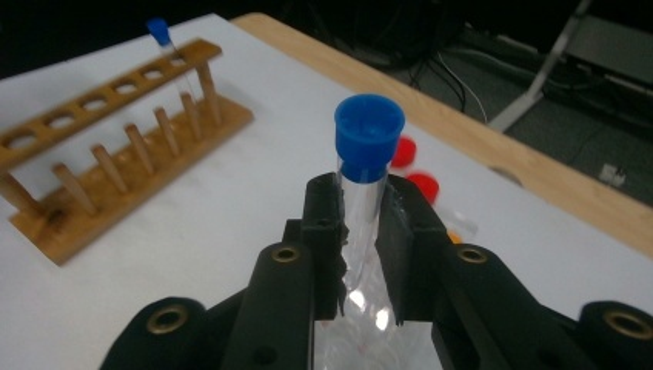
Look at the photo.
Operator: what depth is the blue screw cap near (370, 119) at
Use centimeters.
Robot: 6.6 cm
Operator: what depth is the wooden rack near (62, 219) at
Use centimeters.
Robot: 28.8 cm
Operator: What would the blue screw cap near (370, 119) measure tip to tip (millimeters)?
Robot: 19 mm
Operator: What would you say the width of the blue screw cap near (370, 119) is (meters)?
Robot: 0.012 m
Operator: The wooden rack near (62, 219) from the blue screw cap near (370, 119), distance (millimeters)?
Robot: 327 mm
